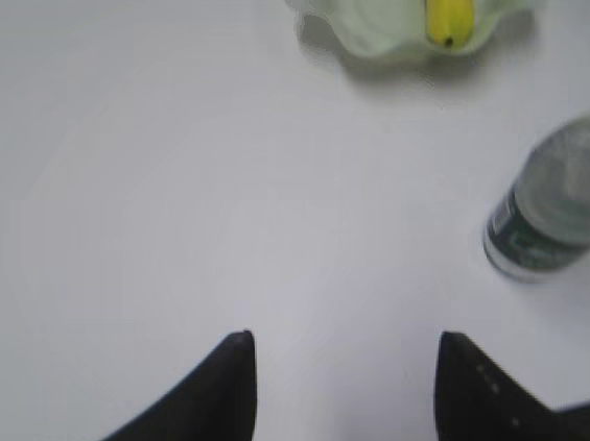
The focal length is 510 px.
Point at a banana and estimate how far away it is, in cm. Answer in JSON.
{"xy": [449, 19], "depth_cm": 35.5}
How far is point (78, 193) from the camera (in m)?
0.372
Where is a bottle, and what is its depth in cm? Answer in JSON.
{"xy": [574, 188], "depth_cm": 23.2}
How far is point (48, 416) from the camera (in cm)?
31.0
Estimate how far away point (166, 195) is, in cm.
36.8
